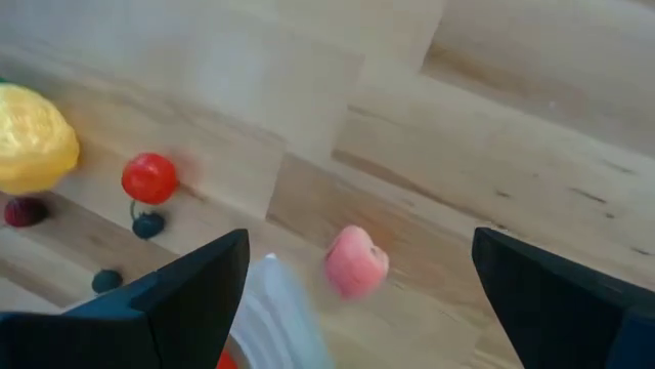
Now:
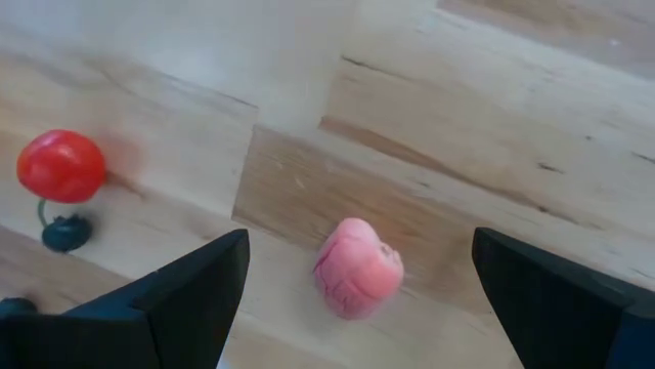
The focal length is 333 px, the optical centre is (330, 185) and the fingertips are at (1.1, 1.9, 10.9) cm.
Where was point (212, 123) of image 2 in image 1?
[253, 150]
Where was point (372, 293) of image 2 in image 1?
[361, 282]
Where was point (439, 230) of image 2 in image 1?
[419, 237]
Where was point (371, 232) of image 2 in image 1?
[366, 236]
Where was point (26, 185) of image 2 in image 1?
[127, 191]
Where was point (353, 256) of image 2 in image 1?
[349, 254]
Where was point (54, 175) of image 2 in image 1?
[144, 185]
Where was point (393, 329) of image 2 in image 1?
[382, 311]
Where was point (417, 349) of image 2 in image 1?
[400, 328]
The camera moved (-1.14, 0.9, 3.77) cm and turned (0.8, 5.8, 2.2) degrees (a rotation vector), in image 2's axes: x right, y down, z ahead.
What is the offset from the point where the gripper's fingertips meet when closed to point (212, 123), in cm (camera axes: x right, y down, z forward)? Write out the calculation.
Match in image 1: (253, 150)
Lens distortion: small
Without the rotation = (253, 150) rotated by (-0.8, -5.8, -2.2) degrees = (215, 157)
Disparity in y = 157 - 123 = 34 px
Pixels from centre = 157 - 185 = -28 px
Depth = (focal length * move down - pixels from centre * move ahead) / disparity = (333 * 0.9 - (-28) * 3.77) / 34 = (299.7 - (-105.56)) / 34 = 405.26 / 34 = 11.9 cm
Right of the camera = (x - centre x) * depth / focal length = (212 - 330) * 11.9 / 333 = -4.2 cm
Down from the camera = (y - centre y) * depth / focal length = (123 - 185) * 11.9 / 333 = -2.2 cm
Offset = (right, down, depth) - fingertips = (-4.2, -2.2, 11.9) - (1.1, 1.9, 10.9) = (-5.3, -4.1, 1.0) cm
If I closed now, would that point be between the fingertips? no
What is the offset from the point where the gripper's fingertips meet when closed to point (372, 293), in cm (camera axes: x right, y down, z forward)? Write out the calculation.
Match in image 1: (361, 282)
Lens distortion: small
Without the rotation = (361, 282) rotated by (-0.8, -5.8, -2.2) degrees = (331, 286)
Disparity in x = 331 - 372 = -41 px
Pixels from centre = 331 - 330 = 1 px
Depth = (focal length * move right - pixels from centre * move ahead) / disparity = (333 * (-1.14) - 1 * 3.77) / (-41) = (-379.62 - 3.77) / (-41) = -383.39 / (-41) = 9.4 cm
Right of the camera = (x - centre x) * depth / focal length = (372 - 330) * 9.4 / 333 = 1.2 cm
Down from the camera = (y - centre y) * depth / focal length = (293 - 185) * 9.4 / 333 = 3.0 cm
Offset = (right, down, depth) - fingertips = (1.2, 3.0, 9.4) - (1.1, 1.9, 10.9) = (0.1, 1.1, -1.5) cm
If I closed now, would that point be between the fingertips? yes
